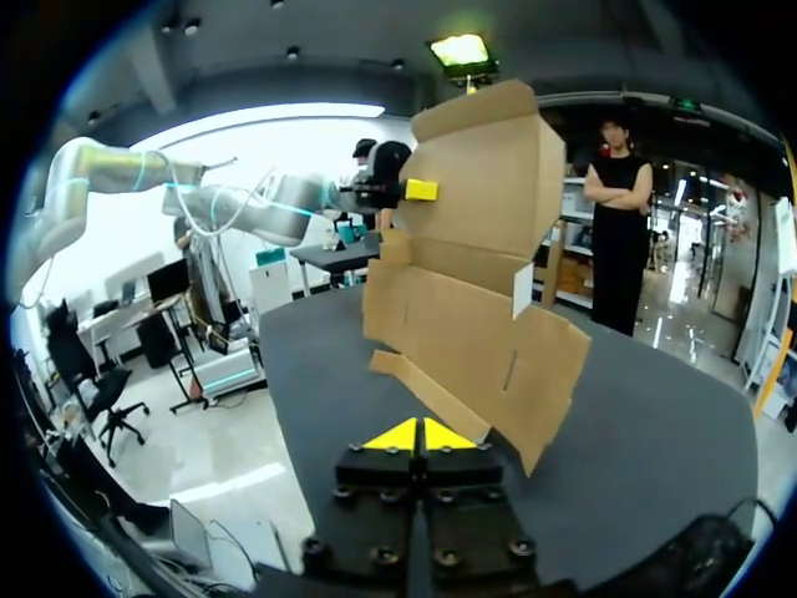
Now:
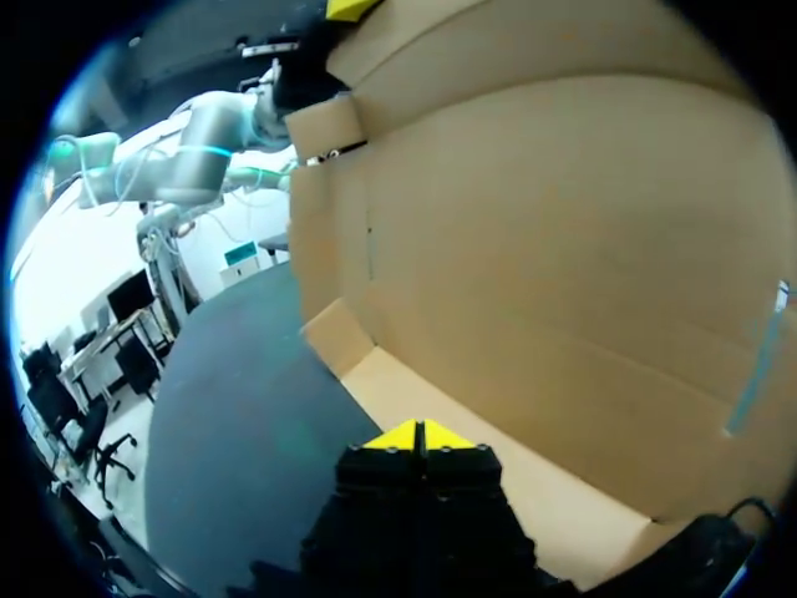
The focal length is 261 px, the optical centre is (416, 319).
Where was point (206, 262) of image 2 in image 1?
[239, 260]
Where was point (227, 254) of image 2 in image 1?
[258, 255]
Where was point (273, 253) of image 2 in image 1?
[303, 264]
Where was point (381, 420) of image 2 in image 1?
[412, 392]
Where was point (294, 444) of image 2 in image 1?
[377, 398]
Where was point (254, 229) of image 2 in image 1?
hidden
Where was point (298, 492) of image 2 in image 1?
[381, 413]
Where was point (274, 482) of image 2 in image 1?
[370, 410]
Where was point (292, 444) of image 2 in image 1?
[375, 398]
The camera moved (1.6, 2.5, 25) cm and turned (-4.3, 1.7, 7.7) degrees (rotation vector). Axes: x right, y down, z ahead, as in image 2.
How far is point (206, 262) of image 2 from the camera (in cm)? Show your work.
In image 1: (239, 260)
Lens distortion: too large to triangulate
Depth ≈ 204.2 cm
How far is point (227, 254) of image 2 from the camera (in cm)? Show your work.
In image 1: (258, 255)
Lens distortion: too large to triangulate
Depth ≈ 211.5 cm
